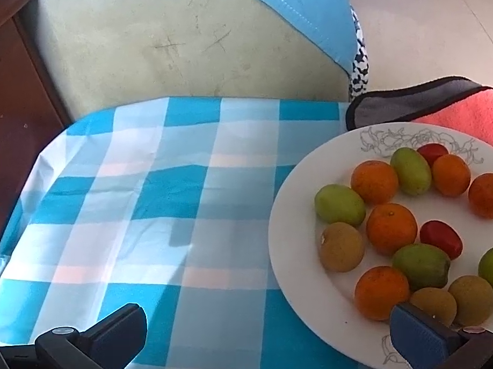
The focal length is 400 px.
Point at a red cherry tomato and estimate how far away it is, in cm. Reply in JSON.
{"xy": [436, 234], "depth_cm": 23.4}
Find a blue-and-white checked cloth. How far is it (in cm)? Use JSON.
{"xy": [147, 205], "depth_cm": 31.0}
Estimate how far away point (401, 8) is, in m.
1.215
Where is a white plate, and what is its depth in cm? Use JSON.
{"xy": [320, 296], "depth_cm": 23.1}
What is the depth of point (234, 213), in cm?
29.6
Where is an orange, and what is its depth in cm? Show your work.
Pixel: (383, 287)
Opposite edges: (359, 311), (401, 272)
Size in pixels = √((401 − 359)² + (311 − 272)²) = 57 px
Physical size ≈ 3.2 cm
Depth = focal length × physical size ÷ size in pixels = 400 × 3.2 ÷ 57 = 22.5 cm
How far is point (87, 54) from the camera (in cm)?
35.7
